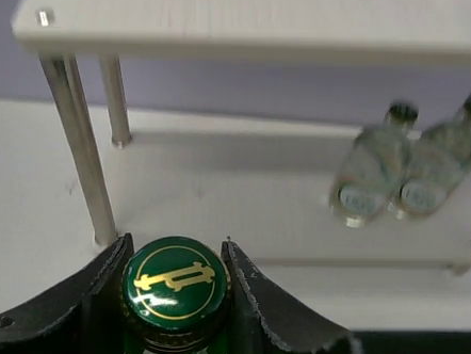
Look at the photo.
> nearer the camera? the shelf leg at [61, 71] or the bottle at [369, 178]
the shelf leg
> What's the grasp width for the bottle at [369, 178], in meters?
~0.059 m
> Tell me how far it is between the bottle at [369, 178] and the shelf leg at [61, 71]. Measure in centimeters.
~32.4 cm
